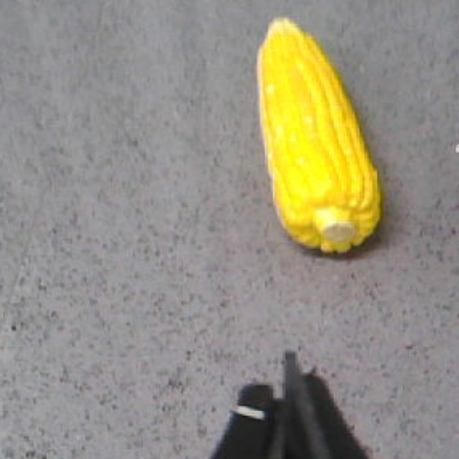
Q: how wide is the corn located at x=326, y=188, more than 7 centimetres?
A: no
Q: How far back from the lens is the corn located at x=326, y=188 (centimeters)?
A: 35.9
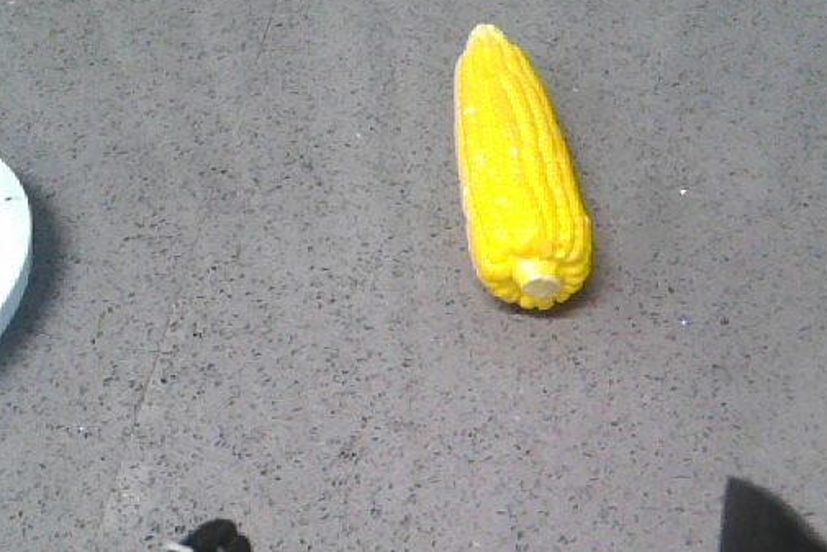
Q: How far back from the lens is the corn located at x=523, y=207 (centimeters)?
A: 31.9
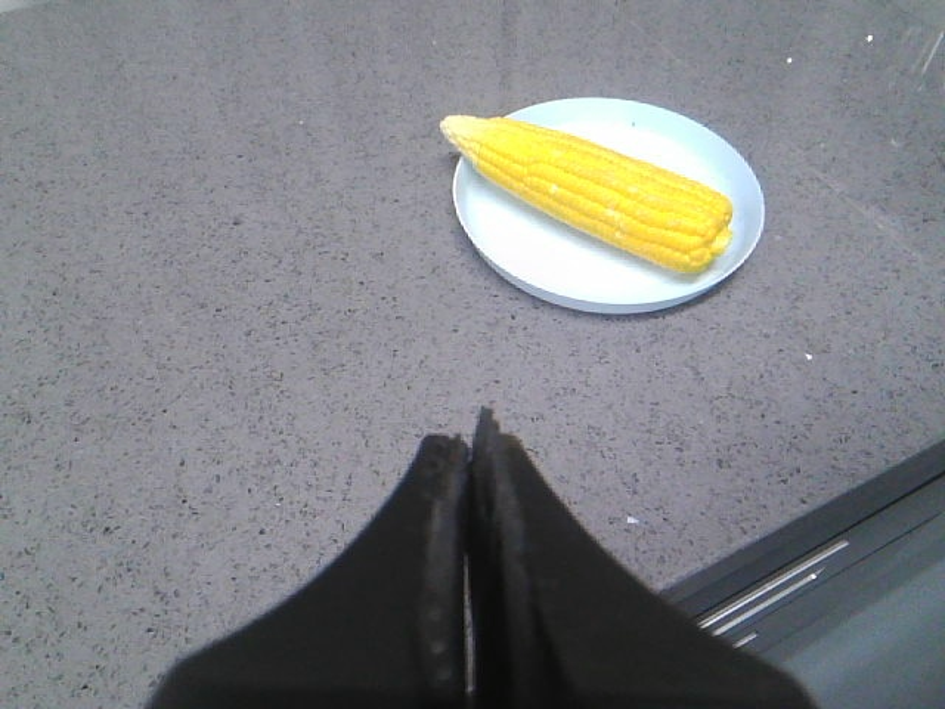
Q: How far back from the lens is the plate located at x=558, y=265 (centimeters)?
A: 41.4
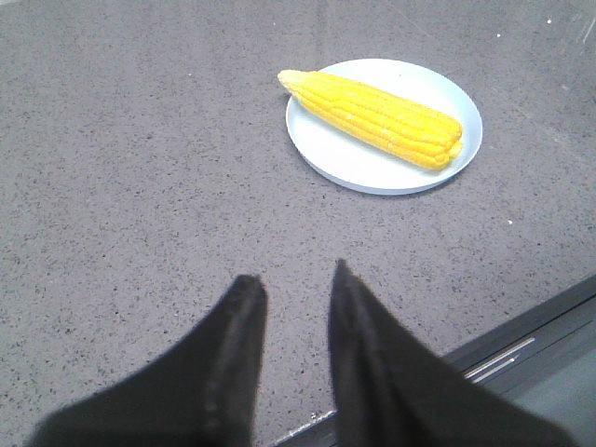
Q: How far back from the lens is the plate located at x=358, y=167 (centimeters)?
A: 41.1
